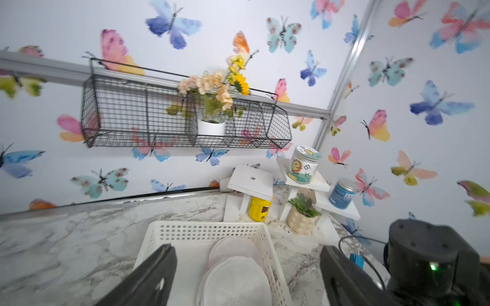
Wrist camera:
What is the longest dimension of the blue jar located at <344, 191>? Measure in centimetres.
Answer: about 9.6 cm
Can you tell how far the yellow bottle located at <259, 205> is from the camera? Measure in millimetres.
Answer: about 602 mm
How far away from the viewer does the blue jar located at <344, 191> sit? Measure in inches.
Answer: about 22.2 in
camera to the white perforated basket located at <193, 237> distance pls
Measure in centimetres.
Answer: about 51.3 cm
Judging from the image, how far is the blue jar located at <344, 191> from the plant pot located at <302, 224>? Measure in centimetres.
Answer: about 18.5 cm
